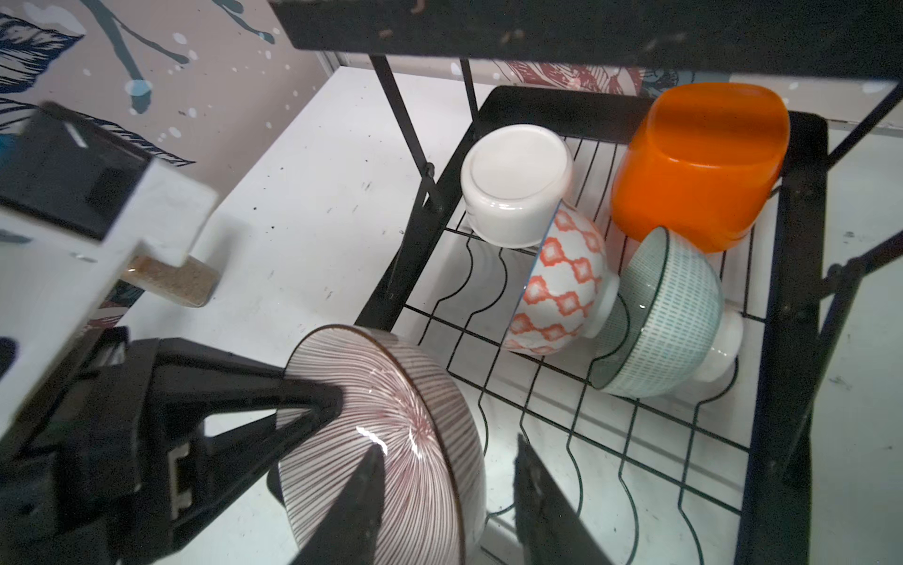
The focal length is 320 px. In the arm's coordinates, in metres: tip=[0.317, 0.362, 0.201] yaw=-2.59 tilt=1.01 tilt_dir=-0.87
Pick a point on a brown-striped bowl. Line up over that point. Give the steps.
Brown-striped bowl: pixel (406, 410)
Going straight down, the gripper lands at: (454, 460)
Gap right in the image ≈ -0.035 m
Gap up in the image ≈ 0.023 m
Image right, in the arm's axes = (cos(yaw), sin(yaw)) = (cos(-2.59), sin(-2.59)) = (-0.852, -0.524)
Image up, in the arm's axes = (-sin(yaw), cos(yaw)) = (0.524, -0.852)
Move = gap right × image right + gap up × image up = -0.035 × (-0.852, -0.524) + 0.023 × (0.524, -0.852) = (0.042, -0.001) m
Target = tip + move = (0.317, 0.362) + (0.042, -0.001) = (0.359, 0.361) m
Length of the move = √(0.042² + (-0.001)²) = 0.042 m
Already lined up (within 0.02 m)? 0.042 ≥ 0.02, so no
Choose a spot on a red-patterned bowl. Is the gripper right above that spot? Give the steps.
Red-patterned bowl: pixel (569, 295)
Going straight down, the gripper lands at: (454, 460)
Gap right in the image ≈ 0.058 m
Gap up in the image ≈ 0.084 m
Image right, in the arm's axes = (cos(yaw), sin(yaw)) = (cos(-2.59), sin(-2.59)) = (-0.852, -0.524)
Image up, in the arm's axes = (-sin(yaw), cos(yaw)) = (0.524, -0.852)
Move = gap right × image right + gap up × image up = 0.058 × (-0.852, -0.524) + 0.084 × (0.524, -0.852) = (-0.005, -0.102) m
Target = tip + move = (0.317, 0.362) + (-0.005, -0.102) = (0.312, 0.260) m
Length of the move = √((-0.005)² + (-0.102)²) = 0.102 m
Lined up (within 0.02 m)? 0.102 ≥ 0.02, so no
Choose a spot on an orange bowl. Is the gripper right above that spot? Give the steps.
Orange bowl: pixel (701, 165)
Going straight down, the gripper lands at: (454, 460)
Gap right in the image ≈ 0.158 m
Gap up in the image ≈ 0.166 m
Image right, in the arm's axes = (cos(yaw), sin(yaw)) = (cos(-2.59), sin(-2.59)) = (-0.852, -0.524)
Image up, in the arm's axes = (-sin(yaw), cos(yaw)) = (0.524, -0.852)
Move = gap right × image right + gap up × image up = 0.158 × (-0.852, -0.524) + 0.166 × (0.524, -0.852) = (-0.048, -0.224) m
Target = tip + move = (0.317, 0.362) + (-0.048, -0.224) = (0.269, 0.138) m
Length of the move = √((-0.048)² + (-0.224)²) = 0.229 m
Lined up (within 0.02 m)? 0.229 ≥ 0.02, so no
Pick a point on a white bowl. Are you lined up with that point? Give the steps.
White bowl: pixel (518, 163)
Going straight down, the gripper lands at: (454, 460)
Gap right in the image ≈ 0.042 m
Gap up in the image ≈ 0.224 m
Image right, in the arm's axes = (cos(yaw), sin(yaw)) = (cos(-2.59), sin(-2.59)) = (-0.852, -0.524)
Image up, in the arm's axes = (-sin(yaw), cos(yaw)) = (0.524, -0.852)
Move = gap right × image right + gap up × image up = 0.042 × (-0.852, -0.524) + 0.224 × (0.524, -0.852) = (0.082, -0.213) m
Target = tip + move = (0.317, 0.362) + (0.082, -0.213) = (0.399, 0.149) m
Length of the move = √(0.082² + (-0.213)²) = 0.228 m
Lined up (within 0.02 m)? 0.228 ≥ 0.02, so no
